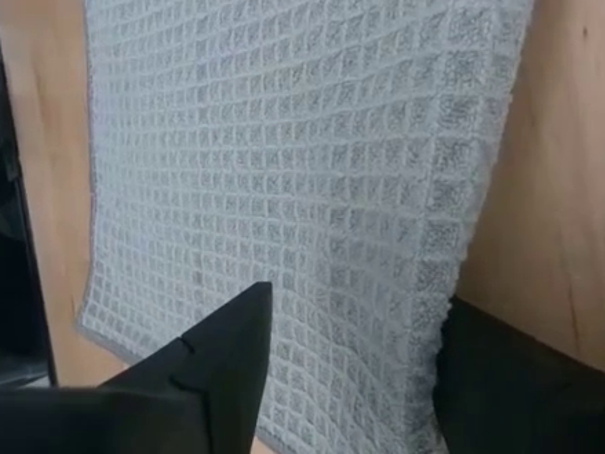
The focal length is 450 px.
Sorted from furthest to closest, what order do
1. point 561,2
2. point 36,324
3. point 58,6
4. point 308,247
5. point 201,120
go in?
point 36,324 > point 58,6 > point 201,120 > point 308,247 > point 561,2

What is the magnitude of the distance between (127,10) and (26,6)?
138mm

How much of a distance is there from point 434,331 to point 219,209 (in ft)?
0.27

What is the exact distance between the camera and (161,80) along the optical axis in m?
0.16

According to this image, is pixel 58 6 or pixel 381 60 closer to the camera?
pixel 381 60

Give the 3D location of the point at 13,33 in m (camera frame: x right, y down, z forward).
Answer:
(-0.188, -0.125, 0.288)

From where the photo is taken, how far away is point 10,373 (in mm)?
342

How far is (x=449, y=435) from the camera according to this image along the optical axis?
8.8 cm

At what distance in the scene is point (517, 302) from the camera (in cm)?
9.4

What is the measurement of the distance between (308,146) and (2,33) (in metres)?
0.30

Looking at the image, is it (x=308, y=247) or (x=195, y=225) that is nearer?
(x=308, y=247)

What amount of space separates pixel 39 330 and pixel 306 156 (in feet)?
1.00

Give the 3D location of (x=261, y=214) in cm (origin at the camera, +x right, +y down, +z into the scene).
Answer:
(-1.2, -0.4, 13.3)

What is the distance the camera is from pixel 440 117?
0.08 m

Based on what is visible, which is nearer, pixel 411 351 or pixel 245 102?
pixel 411 351

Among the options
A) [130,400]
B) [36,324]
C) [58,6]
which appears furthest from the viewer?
[36,324]

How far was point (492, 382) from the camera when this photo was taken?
0.07 metres

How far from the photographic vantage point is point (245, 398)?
0.08 meters

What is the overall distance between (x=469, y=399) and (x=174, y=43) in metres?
0.14

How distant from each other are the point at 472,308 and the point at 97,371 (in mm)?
242

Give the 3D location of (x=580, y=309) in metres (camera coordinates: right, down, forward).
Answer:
(0.054, 0.016, 0.086)

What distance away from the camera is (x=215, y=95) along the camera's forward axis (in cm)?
14.3

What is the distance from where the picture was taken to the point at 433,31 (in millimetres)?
83
